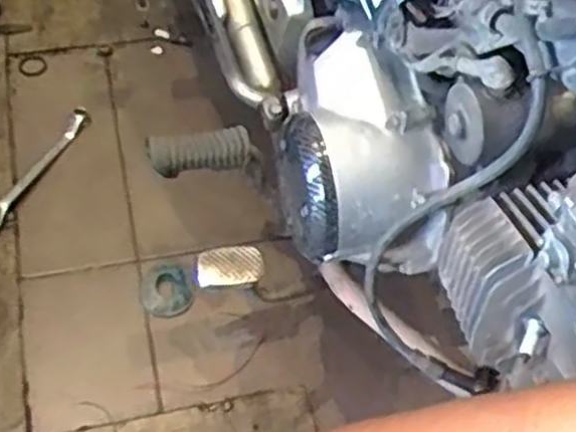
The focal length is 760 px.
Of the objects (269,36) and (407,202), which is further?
(269,36)

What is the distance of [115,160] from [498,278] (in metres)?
0.68

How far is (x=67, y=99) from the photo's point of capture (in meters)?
1.20

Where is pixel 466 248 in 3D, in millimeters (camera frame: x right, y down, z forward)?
(136, 25, 581)

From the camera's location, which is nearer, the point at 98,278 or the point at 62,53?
the point at 98,278

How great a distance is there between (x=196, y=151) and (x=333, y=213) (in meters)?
0.14

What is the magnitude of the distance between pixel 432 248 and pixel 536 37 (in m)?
0.20

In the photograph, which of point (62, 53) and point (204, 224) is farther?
point (62, 53)

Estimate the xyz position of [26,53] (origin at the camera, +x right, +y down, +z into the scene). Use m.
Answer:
(-0.415, -0.258, 1.204)

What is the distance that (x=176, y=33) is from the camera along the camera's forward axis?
1.20 m

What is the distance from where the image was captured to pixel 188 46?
120.5cm

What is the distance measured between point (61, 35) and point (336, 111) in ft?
2.44

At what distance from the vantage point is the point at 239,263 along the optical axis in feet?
2.07

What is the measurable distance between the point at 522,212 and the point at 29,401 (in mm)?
586

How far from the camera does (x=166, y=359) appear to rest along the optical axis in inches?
35.31

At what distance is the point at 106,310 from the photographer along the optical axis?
94.1 cm

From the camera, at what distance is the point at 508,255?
0.55 meters

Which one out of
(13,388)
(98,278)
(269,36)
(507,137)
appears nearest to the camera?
(507,137)

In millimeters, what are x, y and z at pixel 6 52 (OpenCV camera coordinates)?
(-448, -260, 1208)

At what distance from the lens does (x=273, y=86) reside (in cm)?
78.5

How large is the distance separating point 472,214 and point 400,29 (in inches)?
5.85

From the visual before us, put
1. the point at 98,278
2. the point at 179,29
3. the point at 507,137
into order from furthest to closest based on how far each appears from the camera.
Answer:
the point at 179,29 > the point at 98,278 > the point at 507,137

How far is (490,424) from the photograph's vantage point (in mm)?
251
